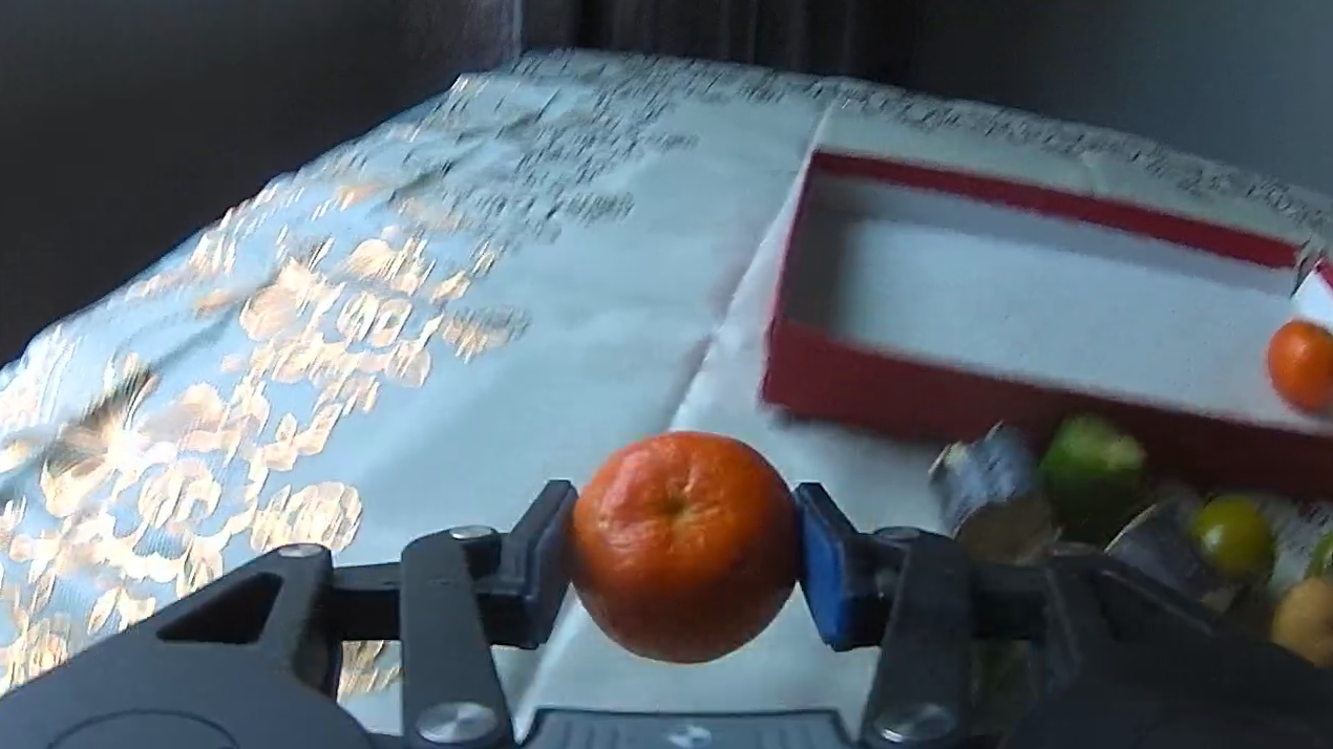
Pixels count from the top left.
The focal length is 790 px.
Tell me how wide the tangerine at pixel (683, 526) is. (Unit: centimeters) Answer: 3.6 centimeters
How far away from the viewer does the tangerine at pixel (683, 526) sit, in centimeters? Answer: 11.9 centimeters
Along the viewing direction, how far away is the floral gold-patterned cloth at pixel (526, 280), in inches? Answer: 13.4 inches
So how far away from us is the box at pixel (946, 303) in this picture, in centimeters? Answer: 33.8 centimeters
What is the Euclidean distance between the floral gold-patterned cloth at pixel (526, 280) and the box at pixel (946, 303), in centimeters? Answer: 18.7 centimeters
